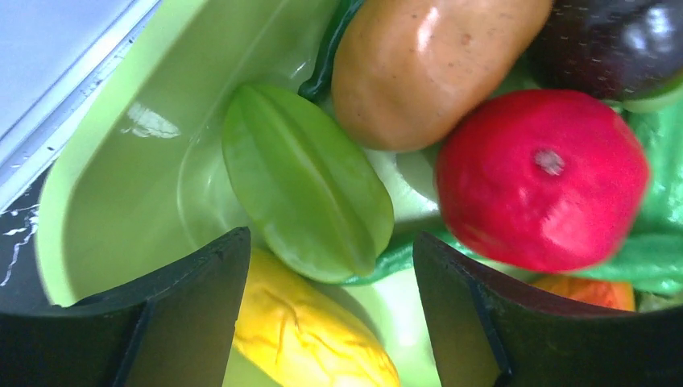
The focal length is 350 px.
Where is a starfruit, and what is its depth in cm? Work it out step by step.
Location: (312, 193)
Edges: (243, 84), (364, 275)
Size in pixels = √((364 − 243)² + (275 − 84)²) = 226 px
True size ≈ 9.5 cm
Depth = focal length × true size / size in pixels = 350 × 9.5 / 226 = 14.7 cm
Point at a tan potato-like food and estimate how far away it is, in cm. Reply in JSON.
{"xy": [430, 52], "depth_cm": 10.5}
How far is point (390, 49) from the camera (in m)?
0.106
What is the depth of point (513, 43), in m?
0.108
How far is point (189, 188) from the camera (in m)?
0.173
